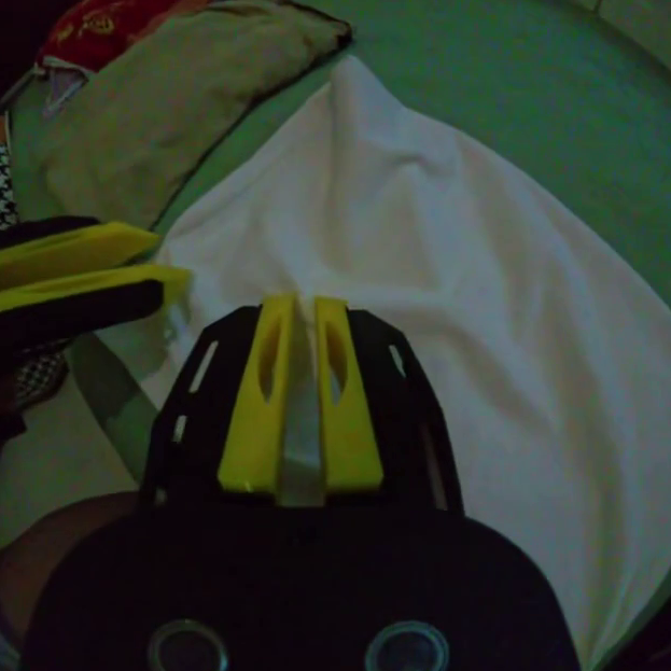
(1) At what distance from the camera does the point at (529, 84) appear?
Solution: I'd estimate 33.3 centimeters.
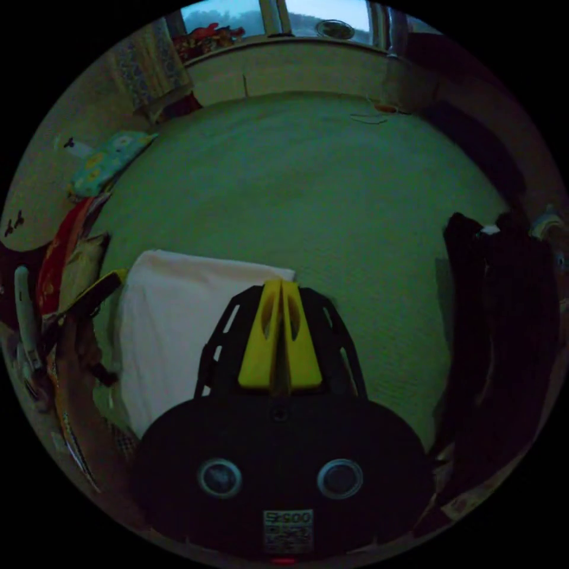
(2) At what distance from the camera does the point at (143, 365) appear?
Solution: I'd estimate 24.4 centimeters.
